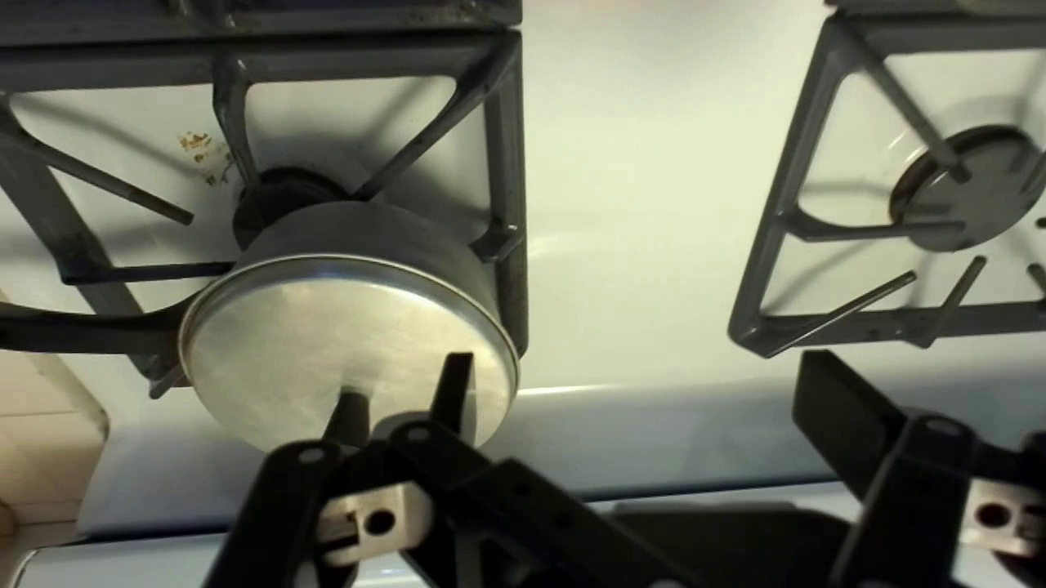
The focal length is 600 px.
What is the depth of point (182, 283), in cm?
36.3
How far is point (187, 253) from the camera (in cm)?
37.4
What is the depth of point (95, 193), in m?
0.336
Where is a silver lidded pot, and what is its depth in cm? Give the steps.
Location: (327, 342)
Endpoints: (180, 329), (500, 321)
Size in the image = √((500 - 180)² + (329 - 321)²) = 320 px
True size ≈ 14.6 cm
Depth = focal length · true size / size in the image = 600 · 14.6 / 320 = 27.4 cm
